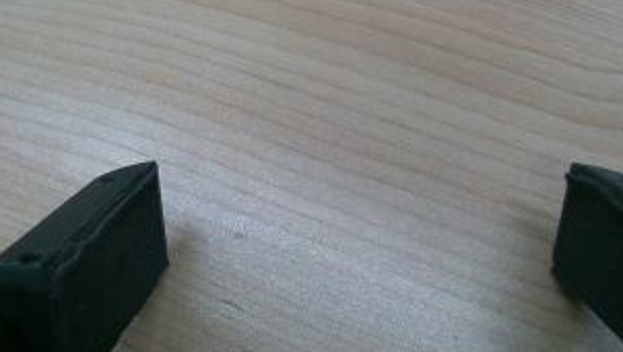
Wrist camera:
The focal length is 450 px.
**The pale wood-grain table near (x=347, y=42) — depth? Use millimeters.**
128 millimeters

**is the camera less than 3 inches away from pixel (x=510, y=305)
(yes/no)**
no

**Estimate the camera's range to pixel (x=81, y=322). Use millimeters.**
62 millimeters

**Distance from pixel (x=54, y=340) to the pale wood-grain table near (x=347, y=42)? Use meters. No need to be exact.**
0.10 meters

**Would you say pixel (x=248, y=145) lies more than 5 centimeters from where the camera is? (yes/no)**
yes

